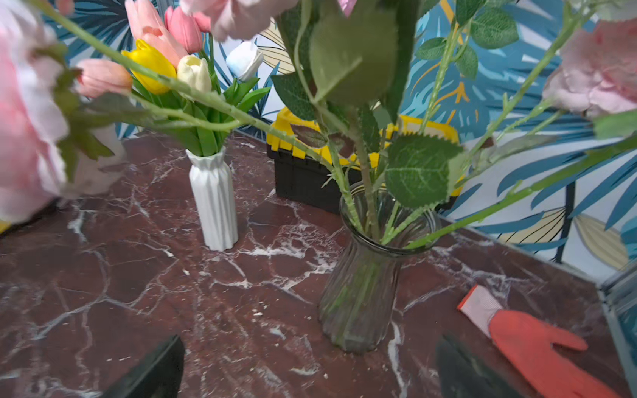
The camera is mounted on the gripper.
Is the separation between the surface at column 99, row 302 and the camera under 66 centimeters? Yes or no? yes
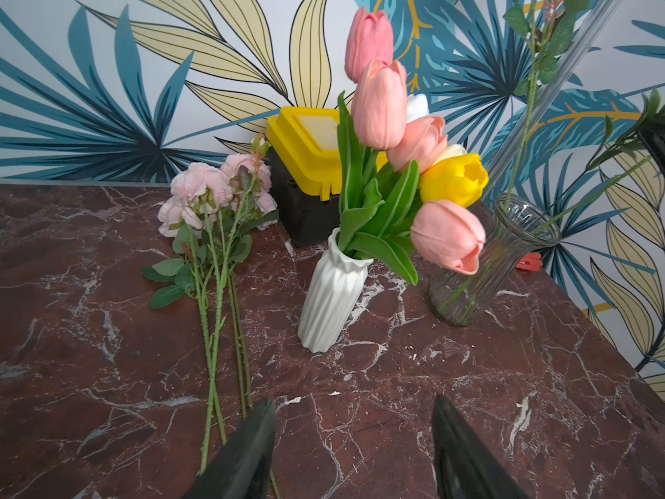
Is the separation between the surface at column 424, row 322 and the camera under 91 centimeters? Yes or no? yes
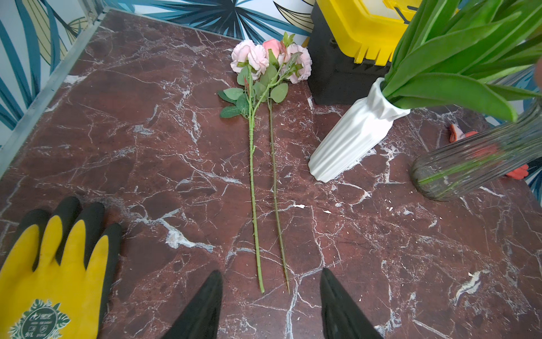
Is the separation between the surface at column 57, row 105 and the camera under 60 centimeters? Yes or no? yes
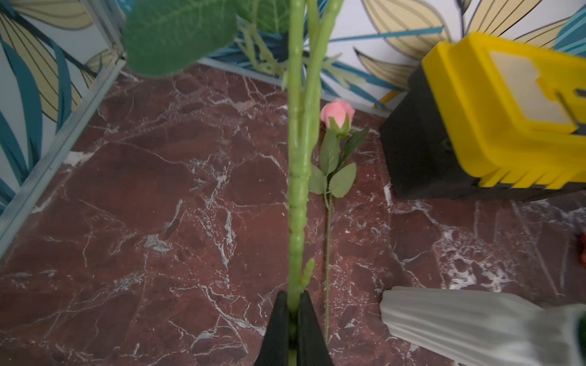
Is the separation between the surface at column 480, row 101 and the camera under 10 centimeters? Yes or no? no
